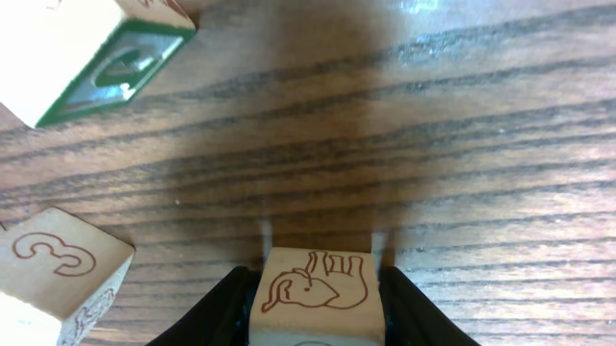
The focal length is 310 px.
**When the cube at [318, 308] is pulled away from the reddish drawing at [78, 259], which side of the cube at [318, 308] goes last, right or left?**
Left

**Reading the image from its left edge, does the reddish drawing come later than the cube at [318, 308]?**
No

